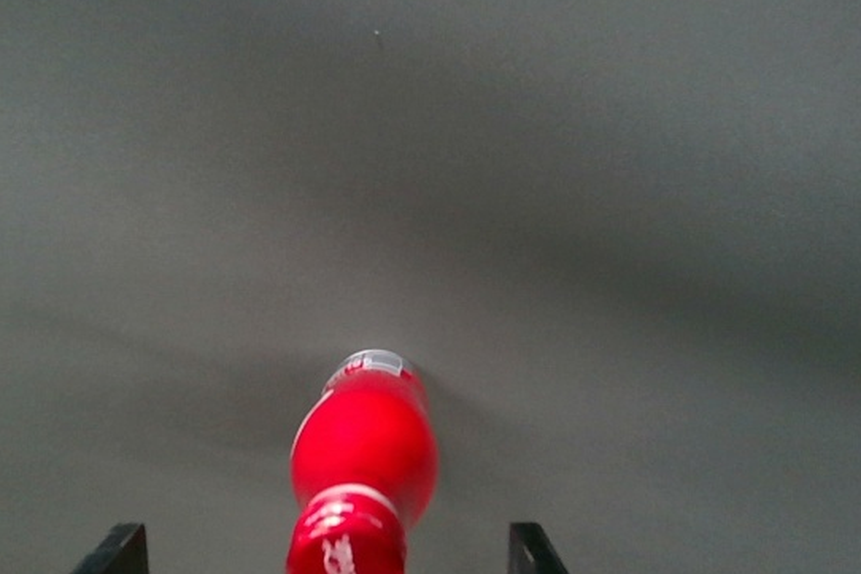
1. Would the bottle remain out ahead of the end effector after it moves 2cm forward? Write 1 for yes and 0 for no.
1
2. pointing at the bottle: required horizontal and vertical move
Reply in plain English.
Adjust 1.1cm to the right and 1.1cm up.
